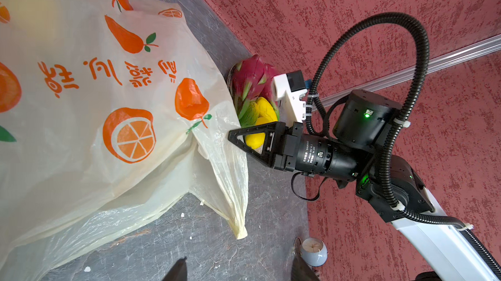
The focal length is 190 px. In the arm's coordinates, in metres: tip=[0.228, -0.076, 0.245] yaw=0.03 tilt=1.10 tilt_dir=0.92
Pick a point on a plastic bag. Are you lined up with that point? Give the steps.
Plastic bag: at (104, 116)
Where the gripper would land if lowered vertically: (103, 241)
Gap right in the image ≈ -0.041 m
Gap up in the image ≈ 0.104 m
Image right, in the arm's axes = (cos(yaw), sin(yaw)) = (cos(0.03), sin(0.03)) = (1.000, 0.030)
Image up, in the arm's axes = (-sin(yaw), cos(yaw)) = (-0.030, 1.000)
Move = gap right × image right + gap up × image up = -0.041 × (1.000, 0.030) + 0.104 × (-0.030, 1.000) = (-0.044, 0.103) m
New position = tip + move = (0.228, -0.076) + (-0.044, 0.103) = (0.184, 0.027) m
Distance to move = √((-0.044)² + 0.103²) = 0.112 m
Lined up (within 0.02 m)? 0.112 ≥ 0.02, so no
